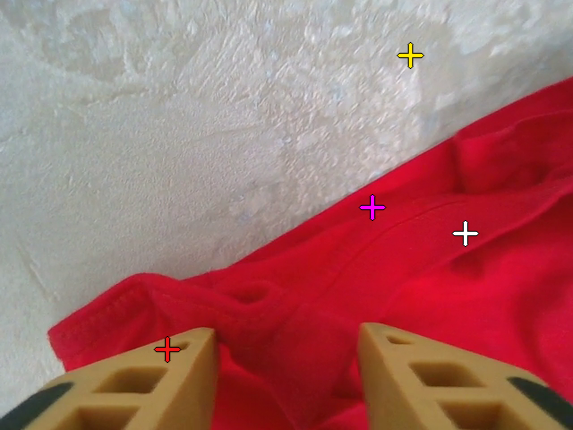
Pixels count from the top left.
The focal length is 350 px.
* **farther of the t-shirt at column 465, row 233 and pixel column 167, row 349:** the t-shirt at column 465, row 233
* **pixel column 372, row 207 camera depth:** 0.127 m
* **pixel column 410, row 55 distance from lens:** 0.132 m
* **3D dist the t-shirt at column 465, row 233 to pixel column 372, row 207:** 0.033 m
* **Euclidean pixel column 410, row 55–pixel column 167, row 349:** 0.129 m
